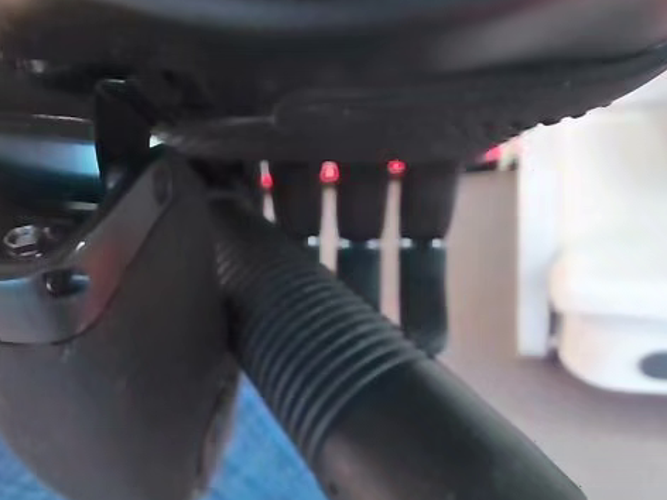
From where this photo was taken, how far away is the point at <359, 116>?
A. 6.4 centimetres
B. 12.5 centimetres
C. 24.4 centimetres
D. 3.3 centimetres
A
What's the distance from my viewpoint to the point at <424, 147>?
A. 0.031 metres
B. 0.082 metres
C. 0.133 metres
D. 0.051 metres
B
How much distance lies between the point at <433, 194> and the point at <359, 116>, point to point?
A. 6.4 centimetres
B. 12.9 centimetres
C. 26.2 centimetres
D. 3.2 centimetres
A
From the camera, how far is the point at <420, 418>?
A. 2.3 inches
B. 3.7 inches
A
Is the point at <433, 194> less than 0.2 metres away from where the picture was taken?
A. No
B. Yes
B
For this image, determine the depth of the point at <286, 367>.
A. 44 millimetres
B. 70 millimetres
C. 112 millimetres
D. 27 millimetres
B
